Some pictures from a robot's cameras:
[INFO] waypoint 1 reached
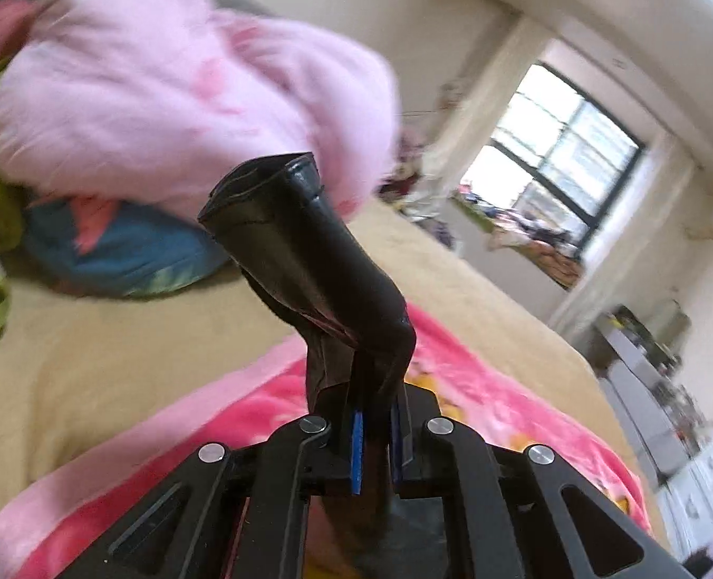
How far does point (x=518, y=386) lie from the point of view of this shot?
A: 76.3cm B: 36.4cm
A
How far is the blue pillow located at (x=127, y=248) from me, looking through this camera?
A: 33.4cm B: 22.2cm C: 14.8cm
A
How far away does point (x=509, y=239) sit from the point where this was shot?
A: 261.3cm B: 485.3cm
A
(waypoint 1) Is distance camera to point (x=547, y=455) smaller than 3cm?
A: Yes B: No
B
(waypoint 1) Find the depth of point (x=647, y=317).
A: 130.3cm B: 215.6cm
B
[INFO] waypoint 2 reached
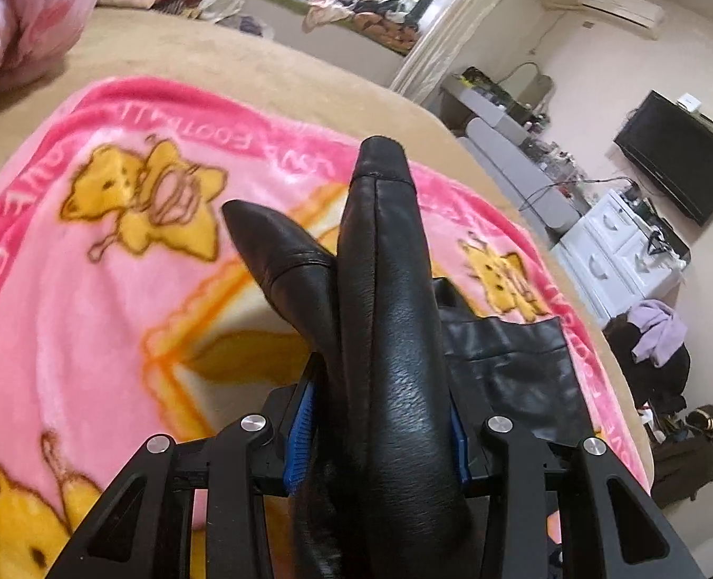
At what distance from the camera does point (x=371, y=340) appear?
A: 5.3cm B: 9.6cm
B
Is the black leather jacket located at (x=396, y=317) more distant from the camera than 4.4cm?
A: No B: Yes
B
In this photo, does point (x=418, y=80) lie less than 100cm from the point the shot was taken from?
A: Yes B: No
B
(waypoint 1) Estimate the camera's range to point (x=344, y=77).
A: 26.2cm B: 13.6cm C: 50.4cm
C
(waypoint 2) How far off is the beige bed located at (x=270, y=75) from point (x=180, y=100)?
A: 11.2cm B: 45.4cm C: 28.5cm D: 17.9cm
B
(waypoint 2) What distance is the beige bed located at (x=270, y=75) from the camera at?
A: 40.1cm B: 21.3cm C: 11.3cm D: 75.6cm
D
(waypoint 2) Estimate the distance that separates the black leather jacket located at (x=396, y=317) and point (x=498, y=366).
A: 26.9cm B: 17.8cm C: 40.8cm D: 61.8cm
A
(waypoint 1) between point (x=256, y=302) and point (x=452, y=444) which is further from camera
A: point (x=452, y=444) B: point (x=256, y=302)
B
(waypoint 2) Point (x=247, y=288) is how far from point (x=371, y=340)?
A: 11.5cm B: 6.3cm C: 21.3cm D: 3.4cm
C
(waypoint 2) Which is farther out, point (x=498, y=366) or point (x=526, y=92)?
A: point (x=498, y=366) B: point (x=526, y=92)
B
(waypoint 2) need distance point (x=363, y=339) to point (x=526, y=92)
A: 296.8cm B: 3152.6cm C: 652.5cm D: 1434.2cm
A
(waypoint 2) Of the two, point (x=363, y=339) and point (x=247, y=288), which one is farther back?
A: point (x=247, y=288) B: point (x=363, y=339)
A
